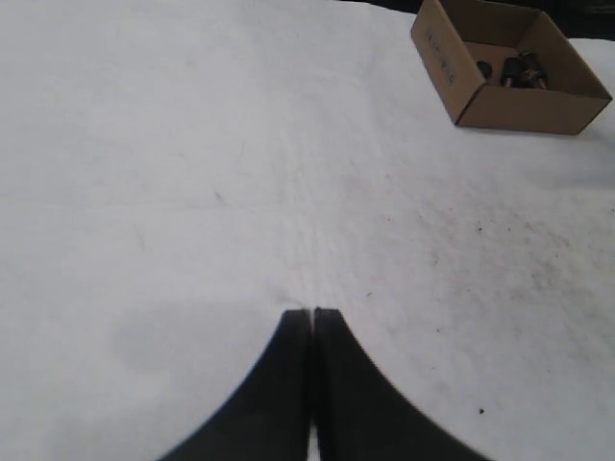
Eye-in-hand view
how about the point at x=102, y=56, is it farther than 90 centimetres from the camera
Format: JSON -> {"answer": false}
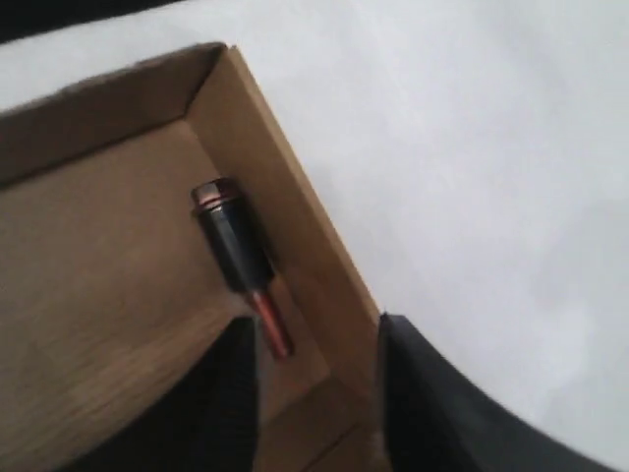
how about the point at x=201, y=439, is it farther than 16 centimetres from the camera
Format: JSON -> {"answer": false}
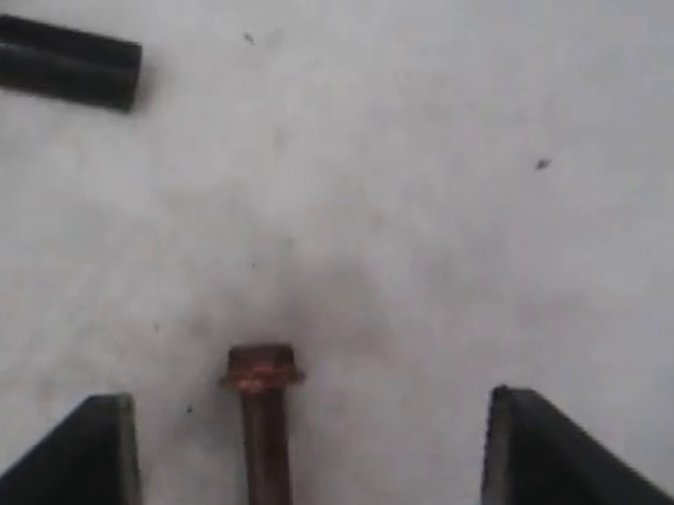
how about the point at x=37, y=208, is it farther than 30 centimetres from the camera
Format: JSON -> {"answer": false}
